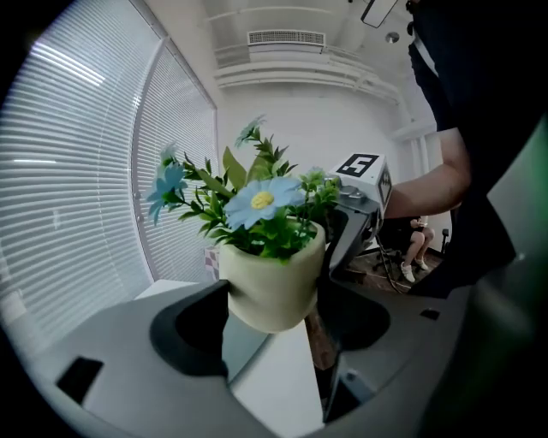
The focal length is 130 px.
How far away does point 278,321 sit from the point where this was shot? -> 8 cm
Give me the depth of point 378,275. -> 125 cm
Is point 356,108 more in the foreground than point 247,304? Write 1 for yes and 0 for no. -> 0
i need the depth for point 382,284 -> 108 cm
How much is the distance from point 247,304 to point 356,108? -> 269 cm
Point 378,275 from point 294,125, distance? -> 222 cm
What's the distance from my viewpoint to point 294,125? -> 152 cm
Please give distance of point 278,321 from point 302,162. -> 177 cm
